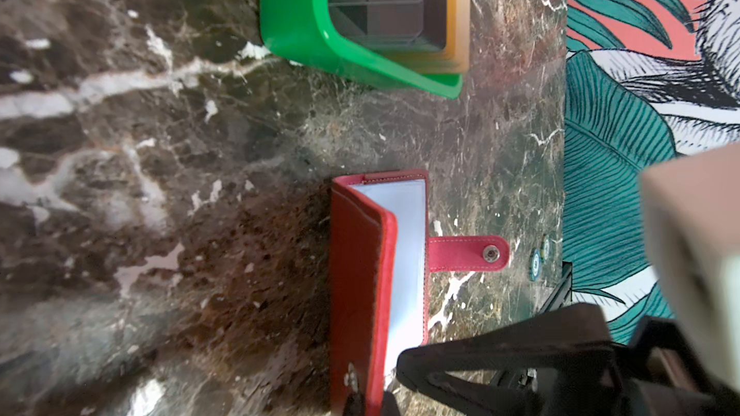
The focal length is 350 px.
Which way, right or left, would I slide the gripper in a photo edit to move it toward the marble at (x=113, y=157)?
Left
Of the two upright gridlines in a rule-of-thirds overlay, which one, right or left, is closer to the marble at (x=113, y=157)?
Left
